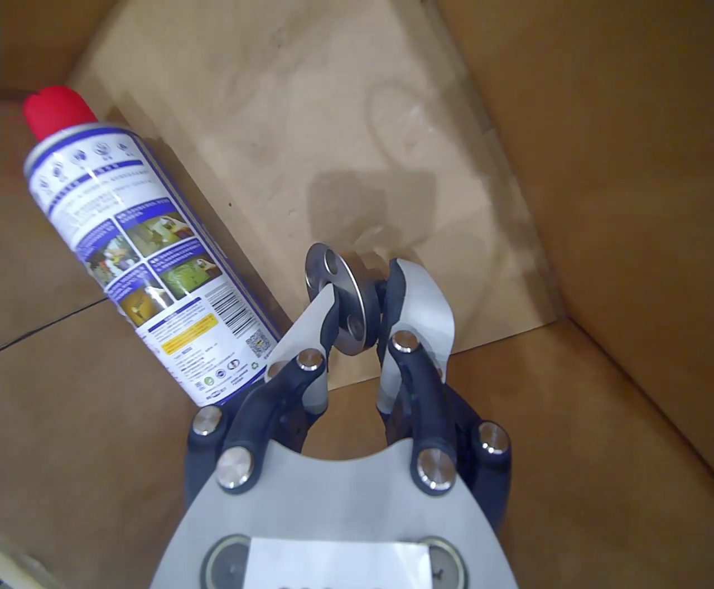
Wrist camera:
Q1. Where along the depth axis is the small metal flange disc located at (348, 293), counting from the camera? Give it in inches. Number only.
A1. 4.7

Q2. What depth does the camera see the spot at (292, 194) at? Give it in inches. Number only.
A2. 6.2

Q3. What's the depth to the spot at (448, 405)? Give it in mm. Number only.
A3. 71

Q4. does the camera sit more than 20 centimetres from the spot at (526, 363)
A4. no

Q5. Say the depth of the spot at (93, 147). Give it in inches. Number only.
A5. 4.6

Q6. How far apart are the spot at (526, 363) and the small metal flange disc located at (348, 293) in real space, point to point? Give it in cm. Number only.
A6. 10.4

